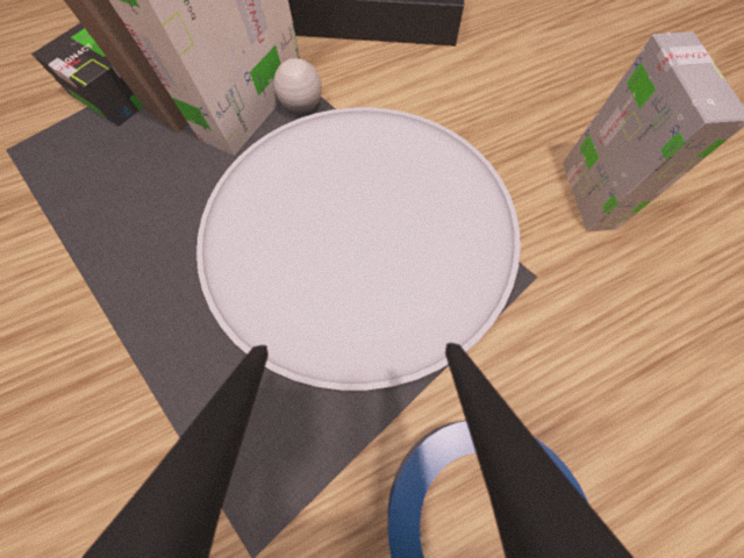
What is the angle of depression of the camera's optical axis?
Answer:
67 degrees
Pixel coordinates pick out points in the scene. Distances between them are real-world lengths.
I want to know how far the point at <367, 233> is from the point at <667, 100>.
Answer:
198 mm
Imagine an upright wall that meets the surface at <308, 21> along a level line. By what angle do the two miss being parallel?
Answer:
0 degrees
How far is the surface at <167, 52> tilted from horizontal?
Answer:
90 degrees
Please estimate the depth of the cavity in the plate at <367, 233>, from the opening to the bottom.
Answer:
14 mm
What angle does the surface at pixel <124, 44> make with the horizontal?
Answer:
90 degrees
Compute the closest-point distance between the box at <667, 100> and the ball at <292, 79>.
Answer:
223 mm
